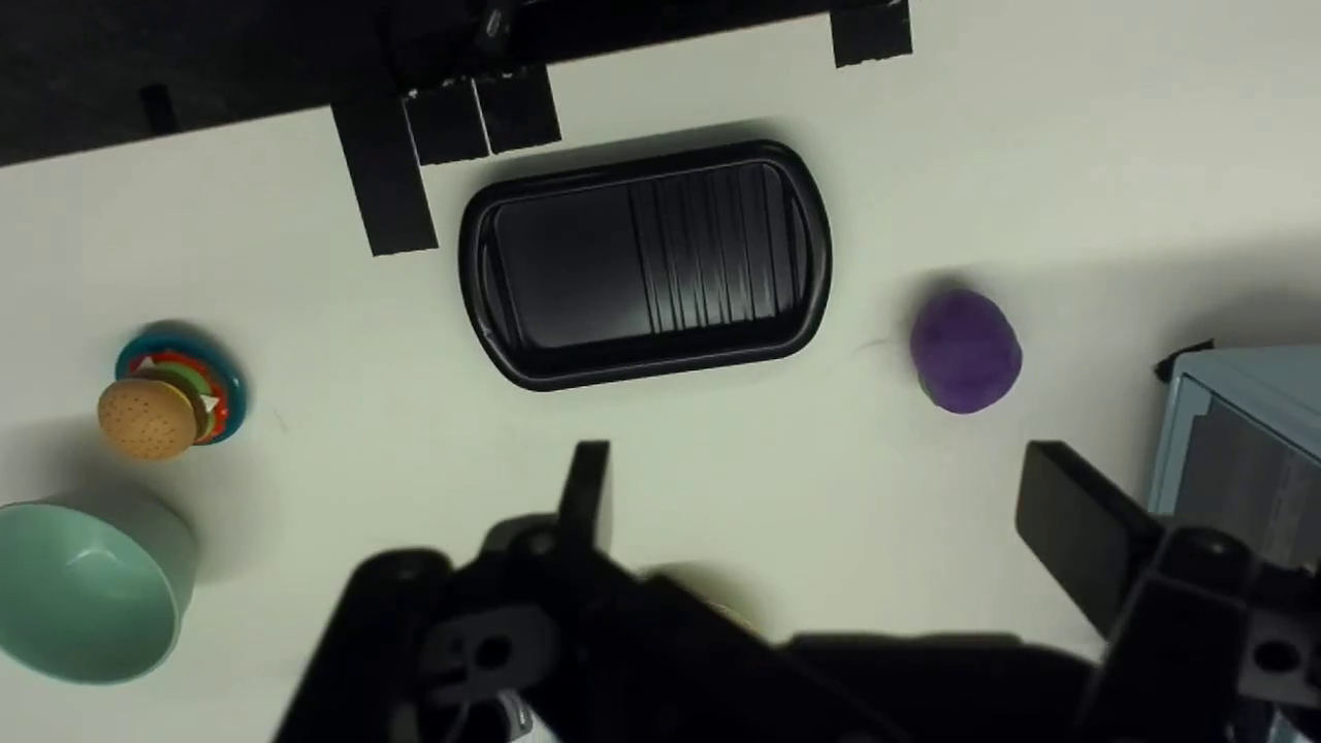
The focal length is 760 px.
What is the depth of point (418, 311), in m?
0.576
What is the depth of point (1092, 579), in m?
0.133
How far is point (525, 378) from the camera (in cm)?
57.3
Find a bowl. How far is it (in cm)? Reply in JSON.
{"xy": [98, 553], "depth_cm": 64.5}
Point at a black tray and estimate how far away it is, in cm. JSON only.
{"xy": [644, 264], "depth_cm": 55.4}
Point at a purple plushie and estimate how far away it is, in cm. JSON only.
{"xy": [965, 349], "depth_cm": 52.3}
